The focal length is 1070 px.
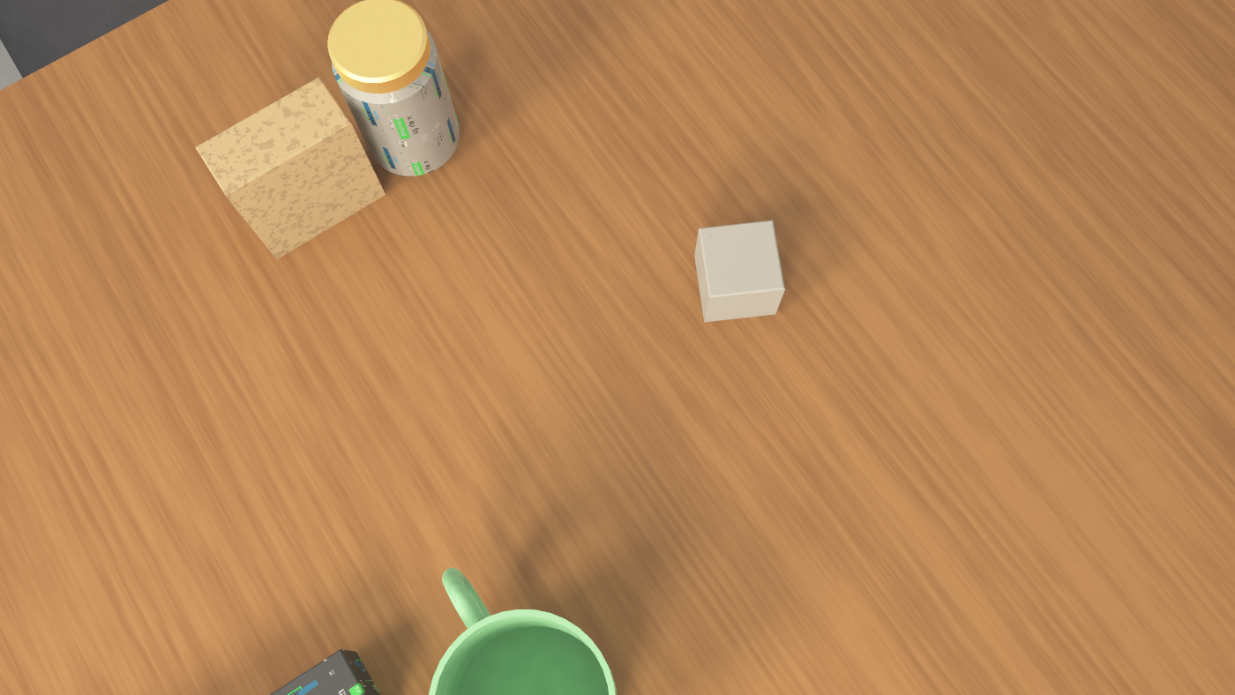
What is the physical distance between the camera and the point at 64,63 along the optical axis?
2.374 feet

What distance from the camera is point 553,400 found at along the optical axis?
2.123 ft

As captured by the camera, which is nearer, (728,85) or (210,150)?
(210,150)

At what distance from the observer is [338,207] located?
0.669 m

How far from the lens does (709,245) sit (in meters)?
0.630

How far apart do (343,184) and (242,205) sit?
0.067 metres

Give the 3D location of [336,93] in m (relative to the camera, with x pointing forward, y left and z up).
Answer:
(0.715, 0.187, 0.170)

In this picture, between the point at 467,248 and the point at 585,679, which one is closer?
the point at 585,679

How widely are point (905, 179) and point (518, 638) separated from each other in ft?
1.228

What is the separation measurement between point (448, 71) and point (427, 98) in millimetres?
107

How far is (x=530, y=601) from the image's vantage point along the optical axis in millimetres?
611

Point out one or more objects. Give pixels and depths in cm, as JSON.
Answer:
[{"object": "box", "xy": [293, 168], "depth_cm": 60.7}, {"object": "block", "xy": [738, 271], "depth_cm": 62.4}]

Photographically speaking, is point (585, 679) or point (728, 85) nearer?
point (585, 679)

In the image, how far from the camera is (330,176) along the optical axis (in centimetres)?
63.6

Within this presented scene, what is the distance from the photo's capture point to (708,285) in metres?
0.622

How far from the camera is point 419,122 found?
0.633 m

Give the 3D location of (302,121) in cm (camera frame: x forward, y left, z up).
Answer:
(60.4, 17.8, 12.7)
